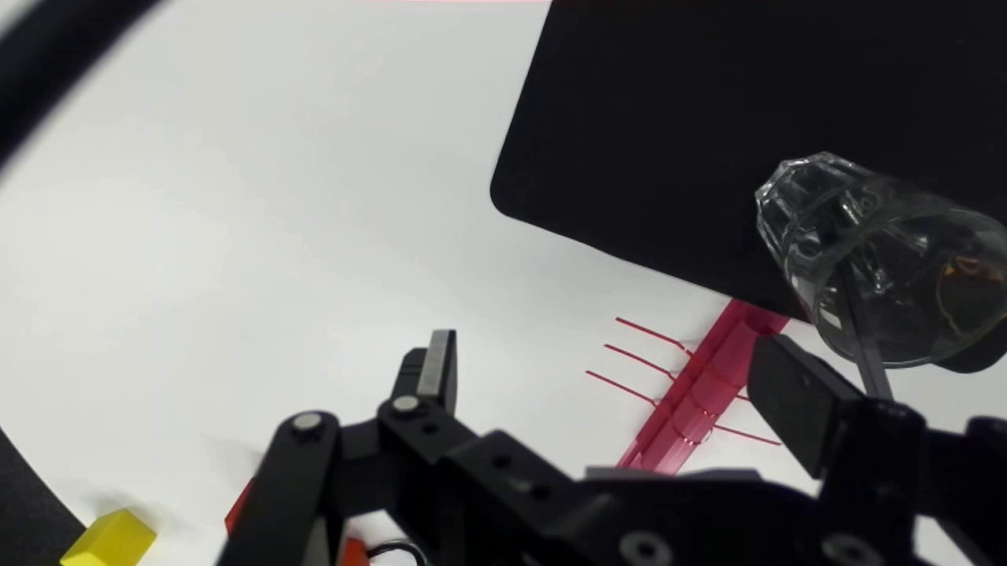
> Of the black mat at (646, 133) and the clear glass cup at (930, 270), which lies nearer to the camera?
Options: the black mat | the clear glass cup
the clear glass cup
